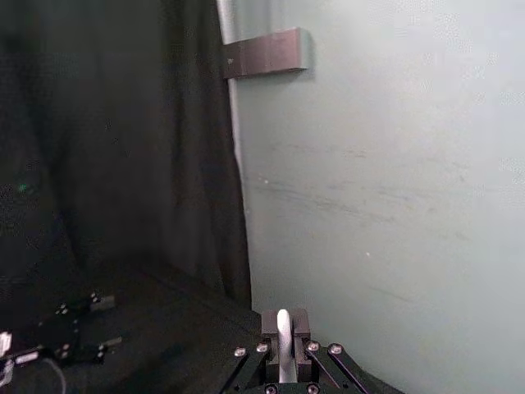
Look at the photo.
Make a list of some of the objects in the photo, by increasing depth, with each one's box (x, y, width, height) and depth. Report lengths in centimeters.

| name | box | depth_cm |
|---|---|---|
| metal bracket | [223, 28, 88, 51] | 74.7 |
| black curtain | [0, 0, 251, 311] | 85.5 |

